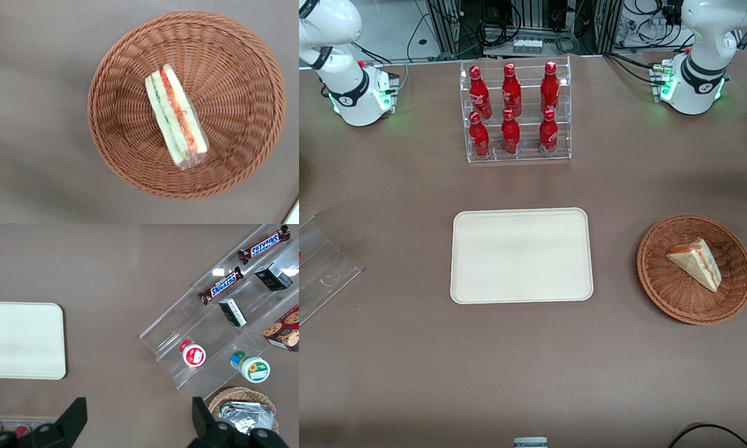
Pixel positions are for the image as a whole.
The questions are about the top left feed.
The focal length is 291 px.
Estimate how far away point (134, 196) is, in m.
0.56
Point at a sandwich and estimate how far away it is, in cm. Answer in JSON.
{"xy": [176, 116], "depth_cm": 40.0}
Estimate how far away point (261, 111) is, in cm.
44.8
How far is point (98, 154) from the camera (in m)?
0.54
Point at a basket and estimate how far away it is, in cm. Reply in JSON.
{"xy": [111, 148], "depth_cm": 48.2}
